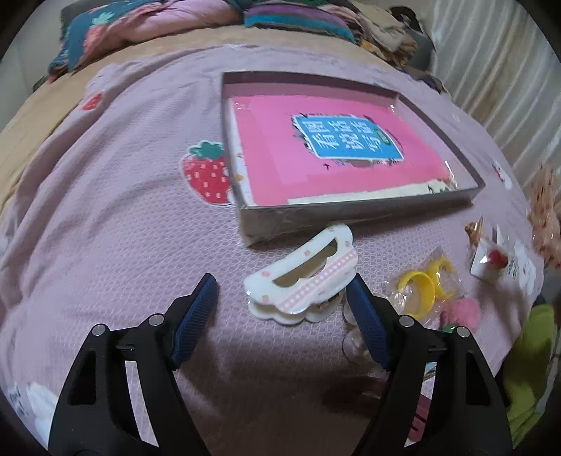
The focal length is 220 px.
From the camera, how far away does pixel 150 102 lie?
0.205m

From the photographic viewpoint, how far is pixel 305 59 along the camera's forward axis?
15.08 inches

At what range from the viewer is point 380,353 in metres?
0.065

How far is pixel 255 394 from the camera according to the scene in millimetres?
91

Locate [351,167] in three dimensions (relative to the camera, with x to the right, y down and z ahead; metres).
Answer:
(0.069, -0.055, 0.198)

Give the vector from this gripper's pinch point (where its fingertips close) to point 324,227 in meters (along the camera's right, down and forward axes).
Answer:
(0.030, -0.032, 0.013)

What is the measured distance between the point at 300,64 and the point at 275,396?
507 millimetres

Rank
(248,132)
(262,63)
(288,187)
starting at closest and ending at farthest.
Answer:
(288,187) < (248,132) < (262,63)

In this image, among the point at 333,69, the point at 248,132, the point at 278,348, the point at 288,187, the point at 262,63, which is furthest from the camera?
the point at 333,69

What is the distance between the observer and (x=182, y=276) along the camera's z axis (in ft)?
0.402

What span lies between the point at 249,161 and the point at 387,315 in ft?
0.525

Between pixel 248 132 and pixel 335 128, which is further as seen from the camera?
pixel 335 128

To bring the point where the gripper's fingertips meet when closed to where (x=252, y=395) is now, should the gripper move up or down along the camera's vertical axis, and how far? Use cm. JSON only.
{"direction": "down", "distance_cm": 5.9}

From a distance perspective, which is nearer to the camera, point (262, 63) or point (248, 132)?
point (248, 132)

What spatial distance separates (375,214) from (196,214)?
0.130 m

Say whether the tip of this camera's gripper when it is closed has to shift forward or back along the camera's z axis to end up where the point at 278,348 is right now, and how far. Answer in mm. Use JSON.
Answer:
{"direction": "back", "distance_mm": 23}

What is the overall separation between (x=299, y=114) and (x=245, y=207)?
18.6cm

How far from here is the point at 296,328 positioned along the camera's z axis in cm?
11.6

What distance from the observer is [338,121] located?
242mm

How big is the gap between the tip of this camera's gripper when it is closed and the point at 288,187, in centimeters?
7.6

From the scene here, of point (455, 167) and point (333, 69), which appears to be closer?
point (455, 167)

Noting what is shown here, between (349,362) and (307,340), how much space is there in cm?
3.1

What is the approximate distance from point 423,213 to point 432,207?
0.012 m

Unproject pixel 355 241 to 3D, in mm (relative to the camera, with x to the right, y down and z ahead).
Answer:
(56, 13, 154)

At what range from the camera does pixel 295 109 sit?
0.248m

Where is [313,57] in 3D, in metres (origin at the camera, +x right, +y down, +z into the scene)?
(0.083, -0.404, 0.408)

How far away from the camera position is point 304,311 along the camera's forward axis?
10.3 centimetres
